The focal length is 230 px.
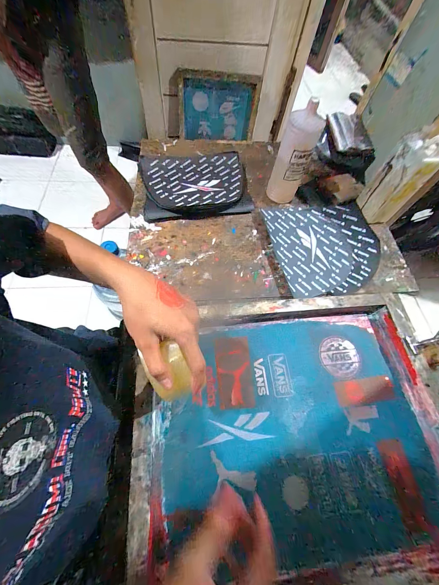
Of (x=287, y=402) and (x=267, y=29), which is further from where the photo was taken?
(x=267, y=29)

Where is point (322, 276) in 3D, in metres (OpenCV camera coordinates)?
(0.253, -0.038, 0.566)

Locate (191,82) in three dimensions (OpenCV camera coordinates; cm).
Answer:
(-14.2, -105.7, 115.2)

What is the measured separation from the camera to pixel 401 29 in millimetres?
595

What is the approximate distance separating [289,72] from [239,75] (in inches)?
11.46

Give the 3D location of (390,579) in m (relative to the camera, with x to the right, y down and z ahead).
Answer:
(0.238, 0.399, 0.319)

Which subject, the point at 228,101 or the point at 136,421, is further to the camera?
the point at 228,101

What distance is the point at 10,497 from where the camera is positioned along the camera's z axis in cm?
17.3

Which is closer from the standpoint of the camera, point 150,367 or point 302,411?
point 150,367

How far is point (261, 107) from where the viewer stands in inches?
60.81

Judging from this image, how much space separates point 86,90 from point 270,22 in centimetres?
91.2

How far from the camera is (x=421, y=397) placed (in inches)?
17.04

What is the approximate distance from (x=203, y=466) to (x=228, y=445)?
0.05 m

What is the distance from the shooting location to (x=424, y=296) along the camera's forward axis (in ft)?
4.12

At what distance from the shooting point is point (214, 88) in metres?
1.24

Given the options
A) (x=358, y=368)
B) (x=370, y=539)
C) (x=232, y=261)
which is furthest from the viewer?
(x=232, y=261)

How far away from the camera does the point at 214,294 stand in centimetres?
53.0

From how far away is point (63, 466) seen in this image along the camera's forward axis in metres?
0.23

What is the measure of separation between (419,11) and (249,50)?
817mm

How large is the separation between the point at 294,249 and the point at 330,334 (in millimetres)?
229

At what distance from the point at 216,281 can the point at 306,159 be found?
0.37 m

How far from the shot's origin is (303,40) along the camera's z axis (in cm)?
112.7

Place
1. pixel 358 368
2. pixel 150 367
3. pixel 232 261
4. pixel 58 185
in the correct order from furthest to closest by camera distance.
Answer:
pixel 58 185, pixel 232 261, pixel 358 368, pixel 150 367
